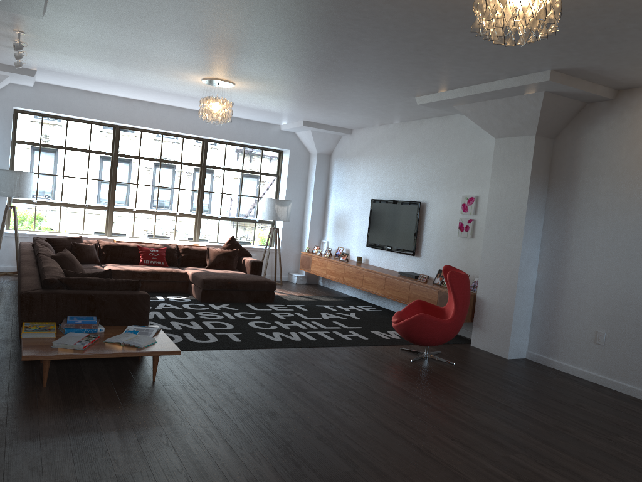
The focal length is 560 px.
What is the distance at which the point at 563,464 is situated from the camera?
3.60 metres

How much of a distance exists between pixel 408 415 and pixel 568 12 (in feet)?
10.1

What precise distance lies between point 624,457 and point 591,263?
247 centimetres

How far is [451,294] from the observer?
6.20m

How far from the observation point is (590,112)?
19.5ft

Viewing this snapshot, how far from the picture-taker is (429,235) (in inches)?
320

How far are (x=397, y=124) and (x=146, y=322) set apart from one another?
5.51 meters

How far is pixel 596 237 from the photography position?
5793 mm

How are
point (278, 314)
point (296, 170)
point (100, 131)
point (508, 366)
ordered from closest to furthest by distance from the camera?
point (508, 366), point (278, 314), point (100, 131), point (296, 170)

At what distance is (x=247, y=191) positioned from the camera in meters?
10.8

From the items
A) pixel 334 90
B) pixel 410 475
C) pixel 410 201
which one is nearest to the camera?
pixel 410 475

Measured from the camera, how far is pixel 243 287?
26.5 ft

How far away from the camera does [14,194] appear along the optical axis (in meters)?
8.18

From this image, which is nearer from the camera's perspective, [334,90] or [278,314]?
[334,90]

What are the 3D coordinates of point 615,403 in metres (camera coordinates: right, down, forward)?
(2.68, 1.48, 5.06)

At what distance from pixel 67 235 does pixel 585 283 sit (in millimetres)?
7763

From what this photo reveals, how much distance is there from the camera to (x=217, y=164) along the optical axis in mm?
10519

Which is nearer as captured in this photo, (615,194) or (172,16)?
(172,16)

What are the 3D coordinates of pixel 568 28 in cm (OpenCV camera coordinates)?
(183, -157, 411)

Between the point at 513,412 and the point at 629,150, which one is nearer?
the point at 513,412

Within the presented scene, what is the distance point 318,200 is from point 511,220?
197 inches

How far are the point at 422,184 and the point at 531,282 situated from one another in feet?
8.26

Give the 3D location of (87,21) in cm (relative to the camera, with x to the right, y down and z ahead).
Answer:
(-218, -204, 518)
